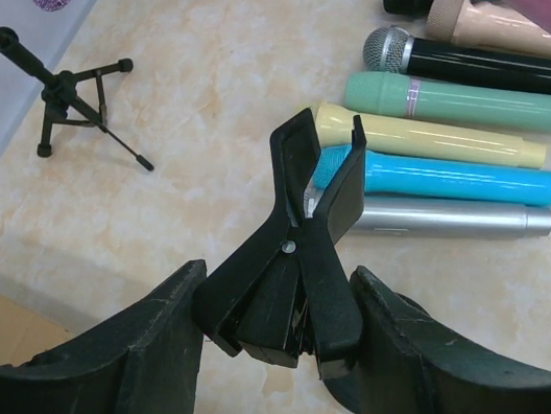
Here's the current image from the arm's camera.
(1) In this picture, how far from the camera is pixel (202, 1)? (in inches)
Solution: It's about 23.3 in away.
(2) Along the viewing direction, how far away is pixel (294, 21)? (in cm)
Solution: Estimated at 54.2 cm.
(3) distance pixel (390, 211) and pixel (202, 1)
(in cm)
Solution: The distance is about 38.4 cm.
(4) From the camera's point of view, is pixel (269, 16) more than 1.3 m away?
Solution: No.
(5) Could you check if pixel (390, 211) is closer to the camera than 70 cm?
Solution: Yes.
